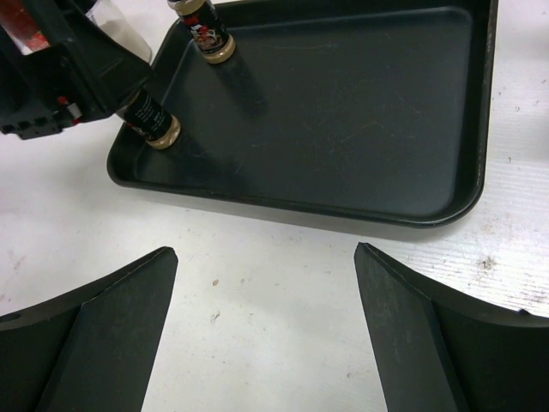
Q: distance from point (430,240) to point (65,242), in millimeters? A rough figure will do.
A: approx. 356 mm
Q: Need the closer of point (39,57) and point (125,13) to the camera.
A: point (39,57)
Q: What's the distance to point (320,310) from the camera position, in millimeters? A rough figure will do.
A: approx. 243 mm
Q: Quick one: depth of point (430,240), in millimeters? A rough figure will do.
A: approx. 237 mm
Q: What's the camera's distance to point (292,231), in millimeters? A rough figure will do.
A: approx. 275 mm
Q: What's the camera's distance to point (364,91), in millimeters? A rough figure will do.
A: approx. 303 mm
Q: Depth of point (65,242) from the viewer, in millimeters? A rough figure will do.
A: approx. 358 mm
